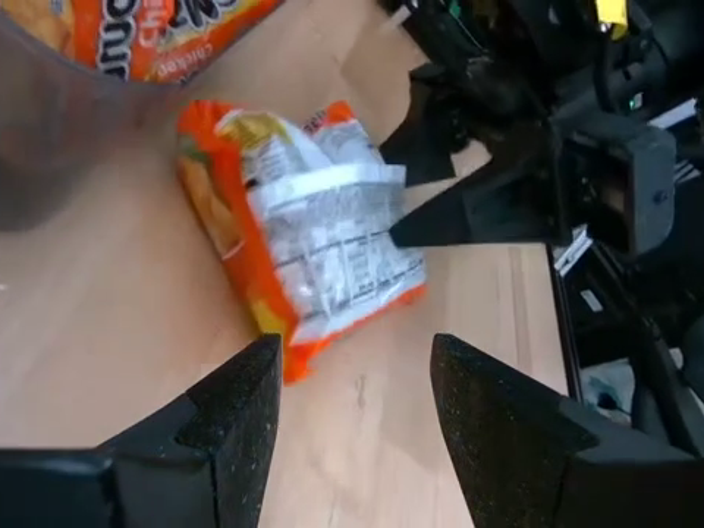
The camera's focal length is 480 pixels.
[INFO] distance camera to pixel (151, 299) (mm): 162
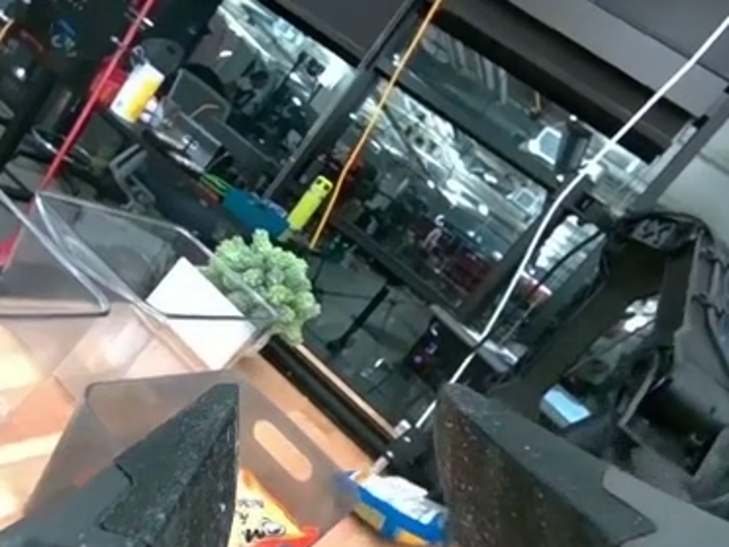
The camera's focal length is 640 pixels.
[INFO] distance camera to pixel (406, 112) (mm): 3724
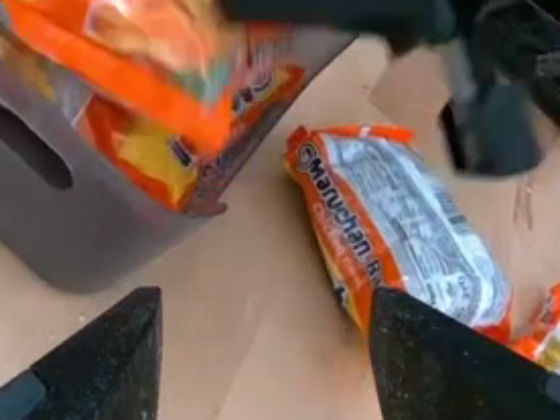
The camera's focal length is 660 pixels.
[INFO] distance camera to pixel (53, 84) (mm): 196
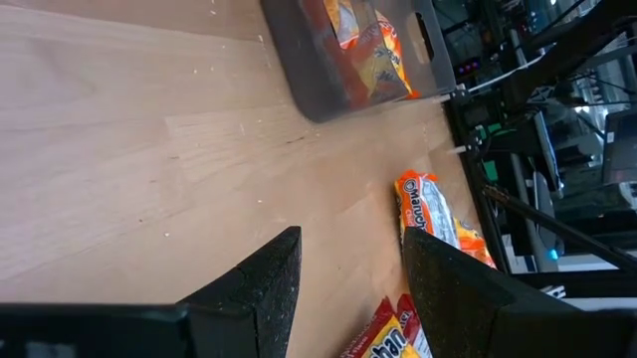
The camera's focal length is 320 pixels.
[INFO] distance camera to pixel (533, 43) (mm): 1051
